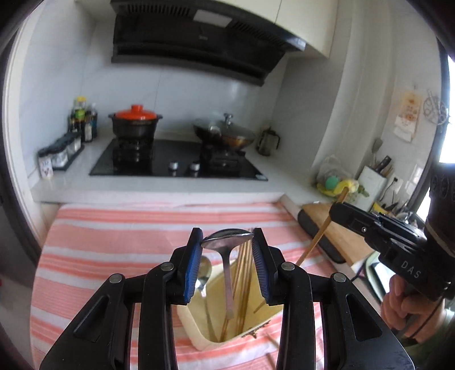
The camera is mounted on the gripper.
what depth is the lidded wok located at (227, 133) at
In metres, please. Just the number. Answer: 0.712
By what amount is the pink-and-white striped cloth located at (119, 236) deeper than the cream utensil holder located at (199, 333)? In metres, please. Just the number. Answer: 0.219
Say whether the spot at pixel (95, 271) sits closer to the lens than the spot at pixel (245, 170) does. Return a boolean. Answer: true
